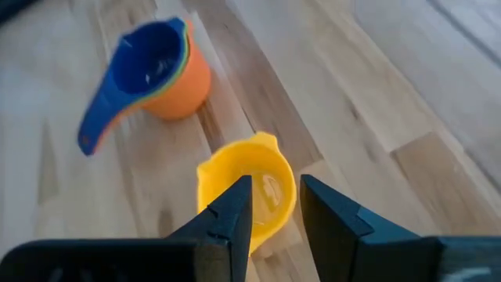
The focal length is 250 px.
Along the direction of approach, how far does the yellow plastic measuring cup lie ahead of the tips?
Around 8.5 centimetres forward.

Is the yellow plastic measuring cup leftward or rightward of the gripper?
I'd say left.

